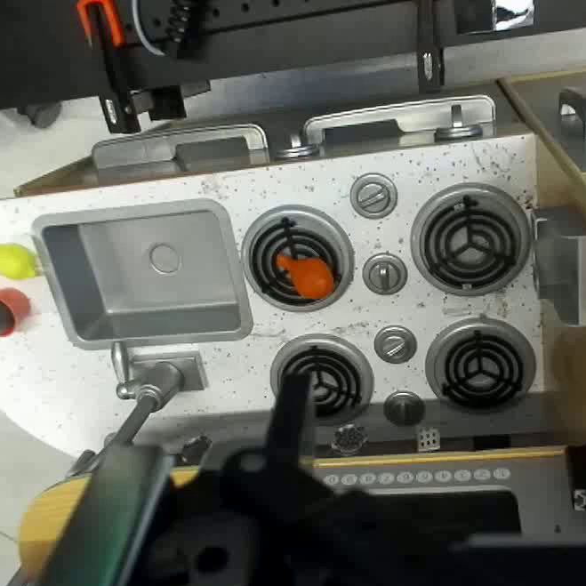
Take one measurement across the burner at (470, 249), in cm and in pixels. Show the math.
True size ≈ 12.7 cm
Edges: (470, 185), (470, 295)
Apparent size = 295 − 185 = 110 px
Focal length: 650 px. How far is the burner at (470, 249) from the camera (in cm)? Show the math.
Distance from the camera = focal length × true size ÷ apparent size = 650 × 12.7 ÷ 110 = 75.0 cm
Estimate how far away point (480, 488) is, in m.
0.528
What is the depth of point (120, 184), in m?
0.760
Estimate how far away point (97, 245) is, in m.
0.861
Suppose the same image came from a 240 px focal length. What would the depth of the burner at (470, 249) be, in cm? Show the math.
Distance from the camera = focal length × true size ÷ apparent size = 240 × 12.7 ÷ 110 = 27.7 cm
